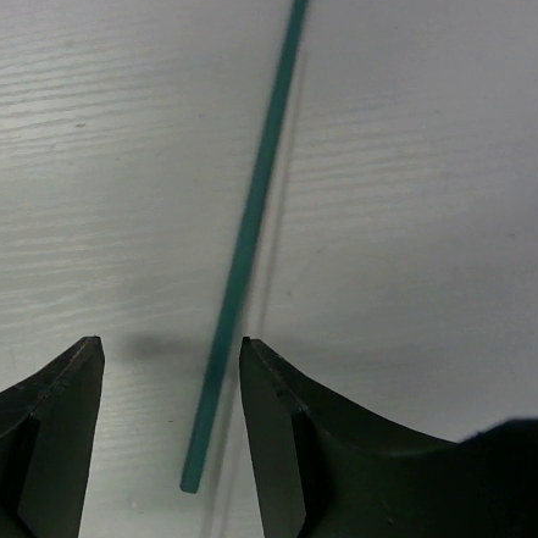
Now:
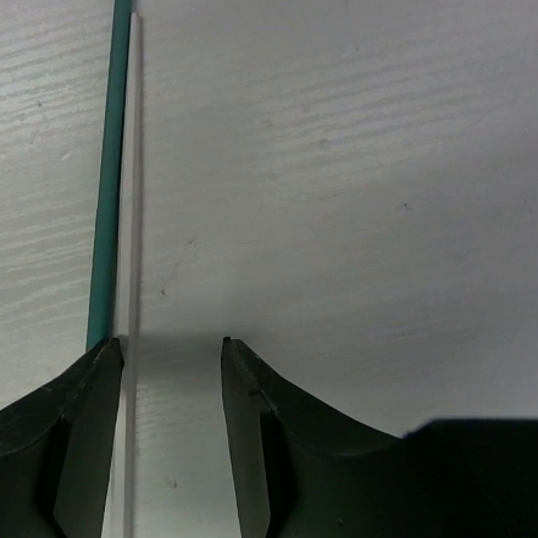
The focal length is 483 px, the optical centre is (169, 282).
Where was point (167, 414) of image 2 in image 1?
hidden
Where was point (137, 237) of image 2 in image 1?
[273, 242]
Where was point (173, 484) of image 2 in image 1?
hidden
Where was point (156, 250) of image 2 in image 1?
[289, 256]
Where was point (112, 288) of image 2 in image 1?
[244, 287]
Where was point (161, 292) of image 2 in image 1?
[288, 294]
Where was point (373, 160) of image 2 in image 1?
[490, 194]
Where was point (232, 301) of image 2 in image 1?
[351, 308]
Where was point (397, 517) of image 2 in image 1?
on the gripper
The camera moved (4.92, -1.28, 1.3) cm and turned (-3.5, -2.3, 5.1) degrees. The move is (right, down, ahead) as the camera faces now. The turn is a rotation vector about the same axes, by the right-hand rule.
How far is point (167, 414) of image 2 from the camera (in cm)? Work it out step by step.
In image 1: hidden, so can't triangulate
Depth ≈ 15.9 cm
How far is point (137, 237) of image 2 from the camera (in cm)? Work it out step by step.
In image 1: (273, 242)
Lens distortion: small
Without the rotation = (273, 242) rotated by (3.5, 2.3, -5.1) degrees = (289, 201)
Parallax in x = 289 - 137 = 152 px
Pixels from centre = 289 - 169 = 120 px
Depth = (focal length · move right - pixels from centre · move ahead) / parallax = (483 · 4.92 - 120 · 1.3) / 152 = (2376.36 - 156) / 152 = 2220.36 / 152 = 14.6 cm
